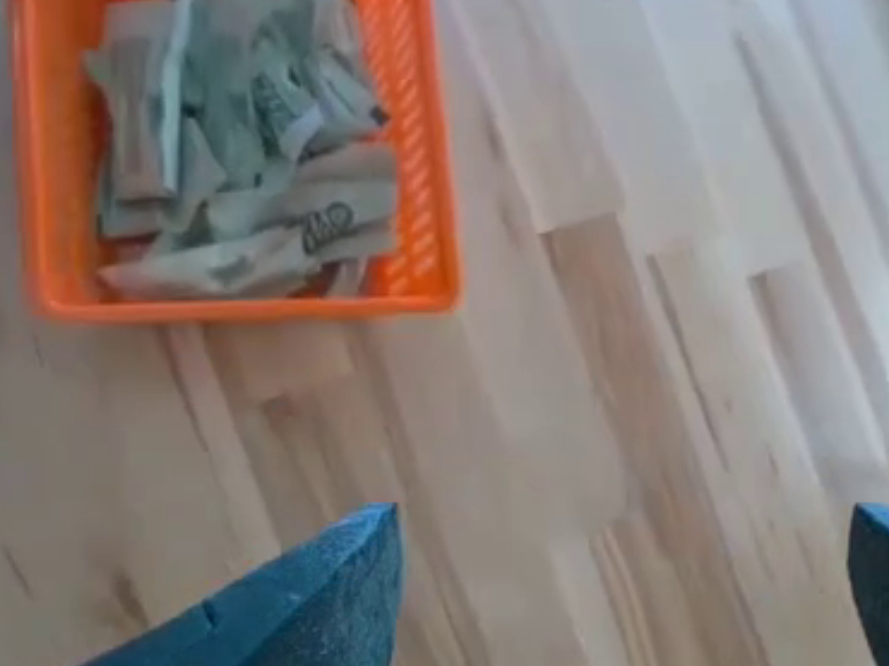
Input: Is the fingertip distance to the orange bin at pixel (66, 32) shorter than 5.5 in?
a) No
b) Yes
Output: a
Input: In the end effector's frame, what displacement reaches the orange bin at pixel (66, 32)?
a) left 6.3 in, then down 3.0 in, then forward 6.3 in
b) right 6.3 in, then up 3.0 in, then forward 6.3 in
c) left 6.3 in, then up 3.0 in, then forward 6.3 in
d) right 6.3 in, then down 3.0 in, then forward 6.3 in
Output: c
